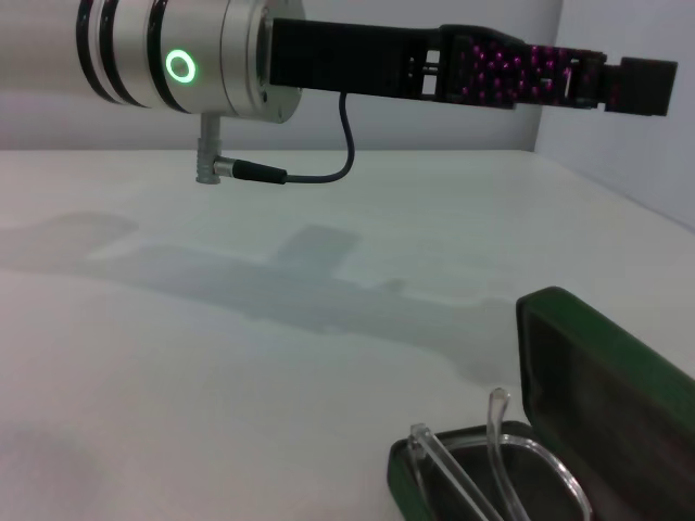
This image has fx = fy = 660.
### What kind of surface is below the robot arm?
It is a plain, smooth white surface, like a tabletop.

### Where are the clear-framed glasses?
The glasses are in the open green case.

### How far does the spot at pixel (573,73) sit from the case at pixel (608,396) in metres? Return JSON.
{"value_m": 0.106}

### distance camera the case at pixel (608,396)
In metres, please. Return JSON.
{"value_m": 0.213}

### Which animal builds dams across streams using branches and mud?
The beaver

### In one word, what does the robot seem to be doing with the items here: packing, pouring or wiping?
Packing

